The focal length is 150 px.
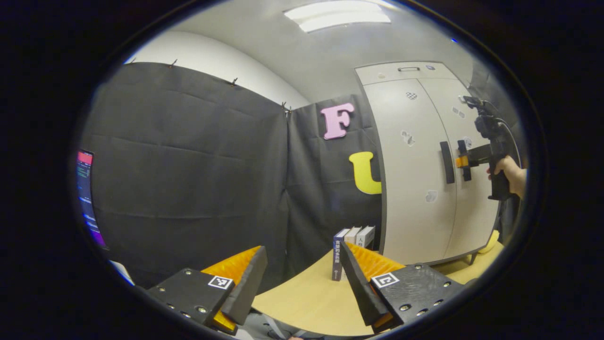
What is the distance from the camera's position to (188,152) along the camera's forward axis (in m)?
0.62

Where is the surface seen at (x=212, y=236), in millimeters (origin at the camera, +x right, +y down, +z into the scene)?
(-478, 397, 645)

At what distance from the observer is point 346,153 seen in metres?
0.97

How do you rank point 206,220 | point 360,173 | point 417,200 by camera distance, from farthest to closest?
point 360,173
point 206,220
point 417,200

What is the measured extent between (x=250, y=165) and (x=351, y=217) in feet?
2.49

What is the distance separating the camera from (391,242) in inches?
14.09

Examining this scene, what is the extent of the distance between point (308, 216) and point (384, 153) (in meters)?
0.81

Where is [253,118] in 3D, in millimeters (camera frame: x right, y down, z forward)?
(-342, -436, 990)

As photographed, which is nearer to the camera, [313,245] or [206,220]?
[206,220]

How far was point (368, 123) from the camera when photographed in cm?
90.6

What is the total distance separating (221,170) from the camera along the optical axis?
76.8 cm

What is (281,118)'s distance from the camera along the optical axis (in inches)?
48.27

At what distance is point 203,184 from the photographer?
2.200 feet

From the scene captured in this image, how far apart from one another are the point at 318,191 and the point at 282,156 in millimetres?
409

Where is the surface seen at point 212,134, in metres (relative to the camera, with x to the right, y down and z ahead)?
(-0.512, -0.247, 0.738)

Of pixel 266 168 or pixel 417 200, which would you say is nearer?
pixel 417 200

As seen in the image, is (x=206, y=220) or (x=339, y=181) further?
(x=339, y=181)

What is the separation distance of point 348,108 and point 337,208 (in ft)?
2.65

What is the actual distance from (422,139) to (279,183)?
37.11 inches

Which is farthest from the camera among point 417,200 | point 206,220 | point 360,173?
point 360,173

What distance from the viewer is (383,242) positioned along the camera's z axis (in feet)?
1.23

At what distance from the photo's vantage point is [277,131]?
3.770ft

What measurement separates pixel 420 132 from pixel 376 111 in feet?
0.56
